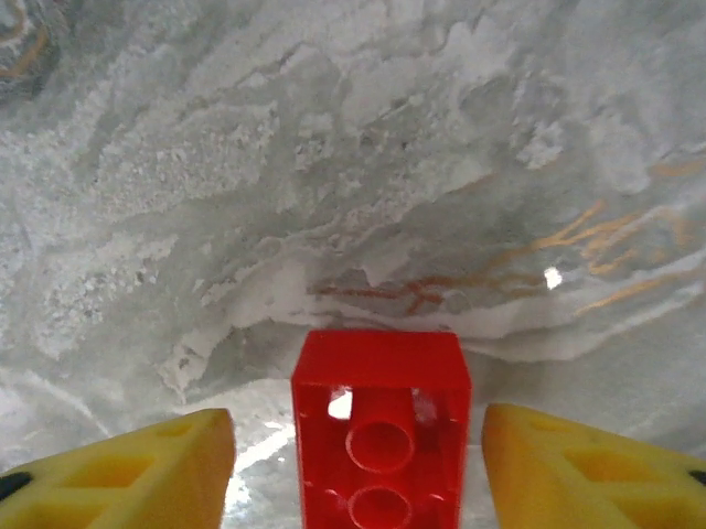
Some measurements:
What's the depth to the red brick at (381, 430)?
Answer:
~3.2 inches.
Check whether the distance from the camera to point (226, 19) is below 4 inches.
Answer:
Yep.
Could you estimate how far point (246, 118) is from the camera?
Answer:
~3.3 inches.
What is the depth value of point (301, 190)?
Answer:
~3.5 inches.
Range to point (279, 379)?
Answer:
~4.0 inches.
